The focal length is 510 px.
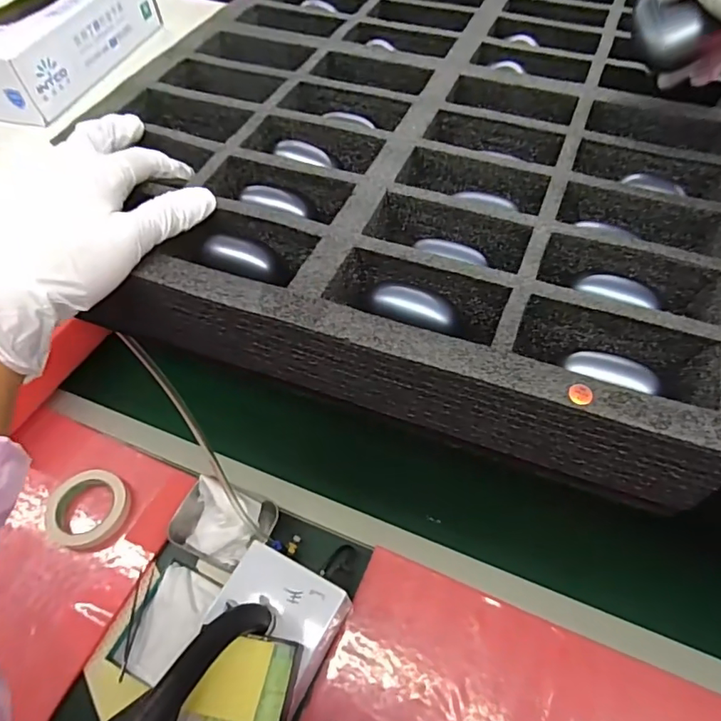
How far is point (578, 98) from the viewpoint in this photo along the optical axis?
0.357 metres

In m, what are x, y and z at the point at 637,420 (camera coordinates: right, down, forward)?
(0.119, 0.026, 0.208)

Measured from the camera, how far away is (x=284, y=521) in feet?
2.395

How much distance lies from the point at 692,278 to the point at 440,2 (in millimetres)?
377

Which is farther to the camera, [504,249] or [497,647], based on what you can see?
[497,647]

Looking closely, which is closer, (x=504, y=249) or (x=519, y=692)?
(x=504, y=249)

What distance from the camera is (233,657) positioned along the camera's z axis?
0.551 m

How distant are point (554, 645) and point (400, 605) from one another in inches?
7.83

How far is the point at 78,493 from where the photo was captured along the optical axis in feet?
2.559

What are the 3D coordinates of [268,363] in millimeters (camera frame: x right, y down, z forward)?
(-52, 2, 296)

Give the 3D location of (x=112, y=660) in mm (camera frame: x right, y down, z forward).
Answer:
(-299, 367, 629)

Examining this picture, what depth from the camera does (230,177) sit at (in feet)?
1.123

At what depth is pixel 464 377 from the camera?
0.229 metres

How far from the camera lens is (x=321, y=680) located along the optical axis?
622 mm

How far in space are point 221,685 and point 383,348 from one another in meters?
0.488

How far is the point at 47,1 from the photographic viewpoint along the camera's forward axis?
1.788ft

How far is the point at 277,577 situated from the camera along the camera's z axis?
2.011 feet

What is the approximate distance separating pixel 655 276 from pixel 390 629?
1.837 ft

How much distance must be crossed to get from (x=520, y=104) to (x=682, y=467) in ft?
0.956

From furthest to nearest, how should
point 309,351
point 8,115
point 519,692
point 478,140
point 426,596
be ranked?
point 426,596 → point 519,692 → point 8,115 → point 478,140 → point 309,351

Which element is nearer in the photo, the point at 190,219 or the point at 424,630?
the point at 190,219

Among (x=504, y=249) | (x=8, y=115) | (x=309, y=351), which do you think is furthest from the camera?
(x=8, y=115)

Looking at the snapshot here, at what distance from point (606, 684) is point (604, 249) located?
22.45 inches
